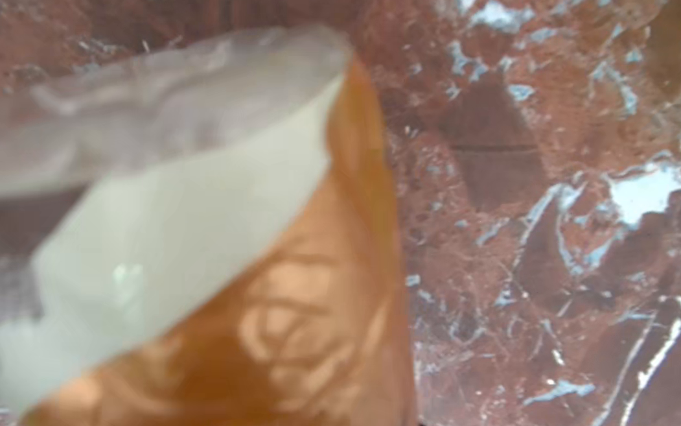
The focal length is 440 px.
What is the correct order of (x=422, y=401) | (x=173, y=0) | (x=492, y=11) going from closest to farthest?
(x=173, y=0), (x=492, y=11), (x=422, y=401)

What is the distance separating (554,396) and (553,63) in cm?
8.9

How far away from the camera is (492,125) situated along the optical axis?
4.44 inches

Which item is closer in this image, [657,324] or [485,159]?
[485,159]

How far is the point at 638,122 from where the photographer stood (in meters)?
0.124

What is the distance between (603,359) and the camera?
0.470 feet

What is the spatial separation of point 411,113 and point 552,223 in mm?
49

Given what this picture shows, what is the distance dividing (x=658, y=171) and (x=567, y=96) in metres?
0.035

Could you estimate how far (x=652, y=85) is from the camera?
4.83 inches

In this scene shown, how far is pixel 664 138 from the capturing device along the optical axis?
0.128 metres

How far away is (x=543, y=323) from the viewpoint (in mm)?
133

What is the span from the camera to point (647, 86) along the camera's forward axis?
0.122 metres

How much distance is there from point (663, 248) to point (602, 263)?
0.060ft

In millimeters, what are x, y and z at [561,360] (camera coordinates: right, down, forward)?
(61, 39, 139)

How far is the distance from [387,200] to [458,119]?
0.95 inches

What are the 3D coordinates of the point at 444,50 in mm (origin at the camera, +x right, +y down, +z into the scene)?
(22, -34, 104)

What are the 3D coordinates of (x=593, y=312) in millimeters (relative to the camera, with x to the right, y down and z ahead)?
(69, 26, 137)

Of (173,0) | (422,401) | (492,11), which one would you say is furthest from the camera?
(422,401)

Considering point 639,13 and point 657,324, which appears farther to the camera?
point 657,324

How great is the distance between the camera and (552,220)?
12.5cm

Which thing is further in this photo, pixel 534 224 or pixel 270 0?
pixel 534 224

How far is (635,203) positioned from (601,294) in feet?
0.081

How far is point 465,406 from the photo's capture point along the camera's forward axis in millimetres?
134
